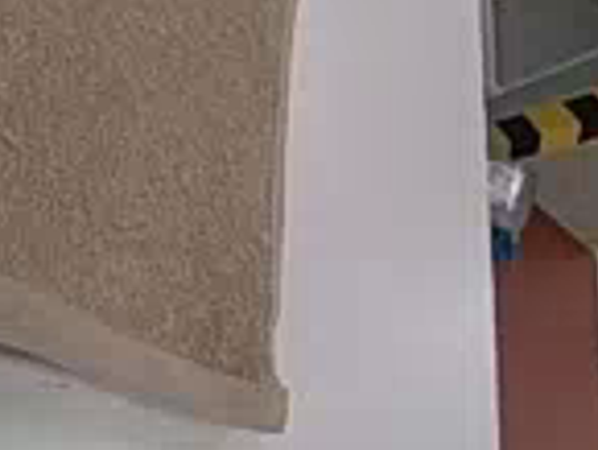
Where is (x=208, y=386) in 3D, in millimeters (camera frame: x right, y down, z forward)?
(-30, 51, 285)

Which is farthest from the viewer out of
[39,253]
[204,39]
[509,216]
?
[509,216]

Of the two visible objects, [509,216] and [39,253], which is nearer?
[39,253]

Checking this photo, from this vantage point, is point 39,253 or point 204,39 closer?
point 39,253

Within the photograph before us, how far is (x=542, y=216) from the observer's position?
2.874 metres

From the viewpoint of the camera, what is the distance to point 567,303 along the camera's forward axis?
2912mm

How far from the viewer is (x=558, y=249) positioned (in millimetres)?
2938

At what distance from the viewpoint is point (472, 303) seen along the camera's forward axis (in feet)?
1.533

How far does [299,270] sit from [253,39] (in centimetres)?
9.3

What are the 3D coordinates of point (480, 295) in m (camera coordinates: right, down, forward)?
(0.092, 0.036, 0.475)

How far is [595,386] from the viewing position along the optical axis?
2966mm

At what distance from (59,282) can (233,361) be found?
0.074 m

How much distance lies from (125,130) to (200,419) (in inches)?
3.72

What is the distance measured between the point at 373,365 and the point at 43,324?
18.3cm

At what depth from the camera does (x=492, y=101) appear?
2493mm

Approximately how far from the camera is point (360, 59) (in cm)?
43.7

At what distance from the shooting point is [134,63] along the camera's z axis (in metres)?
0.289

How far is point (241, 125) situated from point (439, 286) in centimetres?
16.1

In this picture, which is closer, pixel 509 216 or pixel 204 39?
pixel 204 39

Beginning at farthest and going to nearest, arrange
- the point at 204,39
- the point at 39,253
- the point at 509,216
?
the point at 509,216, the point at 204,39, the point at 39,253

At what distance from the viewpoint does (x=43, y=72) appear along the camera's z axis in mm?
258

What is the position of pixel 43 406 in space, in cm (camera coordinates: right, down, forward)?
(-7.3, 5.2, 25.0)

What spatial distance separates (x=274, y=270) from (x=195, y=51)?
0.083 metres
